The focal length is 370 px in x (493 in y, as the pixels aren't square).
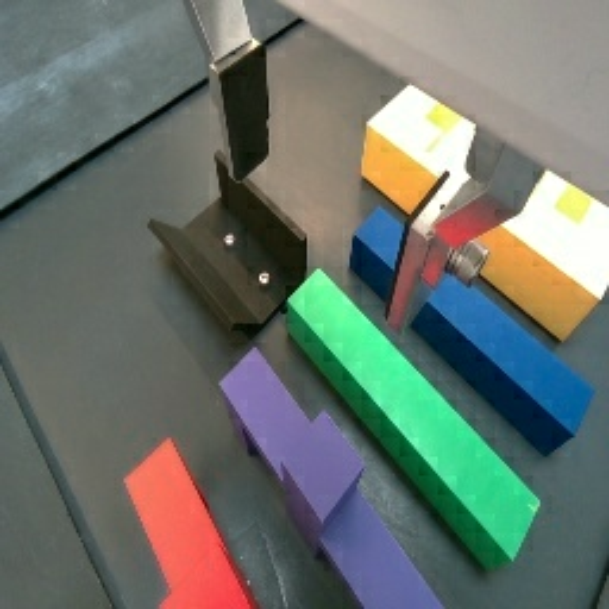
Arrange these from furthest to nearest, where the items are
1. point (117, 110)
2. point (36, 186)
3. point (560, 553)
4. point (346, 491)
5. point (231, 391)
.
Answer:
point (117, 110) > point (36, 186) > point (560, 553) > point (231, 391) > point (346, 491)

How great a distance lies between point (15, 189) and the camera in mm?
390

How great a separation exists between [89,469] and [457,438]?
10.64 inches

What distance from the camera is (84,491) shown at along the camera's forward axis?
0.27 meters

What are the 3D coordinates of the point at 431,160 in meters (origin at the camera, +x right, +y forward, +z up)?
(0.126, 0.349, 0.102)

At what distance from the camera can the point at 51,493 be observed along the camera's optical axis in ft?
0.86

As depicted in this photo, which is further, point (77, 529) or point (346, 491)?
point (77, 529)

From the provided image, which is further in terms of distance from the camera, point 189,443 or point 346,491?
point 189,443

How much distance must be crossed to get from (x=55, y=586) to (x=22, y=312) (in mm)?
196

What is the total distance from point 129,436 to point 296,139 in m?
0.30

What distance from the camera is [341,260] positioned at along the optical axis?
0.37m

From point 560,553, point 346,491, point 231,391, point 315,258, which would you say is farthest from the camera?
point 315,258

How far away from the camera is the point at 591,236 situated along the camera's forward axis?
12.16 inches

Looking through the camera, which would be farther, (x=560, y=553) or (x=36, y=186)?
(x=36, y=186)

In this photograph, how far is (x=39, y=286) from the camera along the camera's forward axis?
0.35 meters

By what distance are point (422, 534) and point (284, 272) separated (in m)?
0.20

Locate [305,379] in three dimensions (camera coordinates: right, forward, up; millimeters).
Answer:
(7, 312, -47)

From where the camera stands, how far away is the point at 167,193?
40.4 cm

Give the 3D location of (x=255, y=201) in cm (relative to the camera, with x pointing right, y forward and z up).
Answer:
(-3.8, 34.0, 7.1)

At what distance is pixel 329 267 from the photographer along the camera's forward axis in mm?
362

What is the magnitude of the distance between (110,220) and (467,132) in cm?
37.2

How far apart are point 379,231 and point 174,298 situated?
193 millimetres

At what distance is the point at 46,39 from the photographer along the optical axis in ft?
1.37
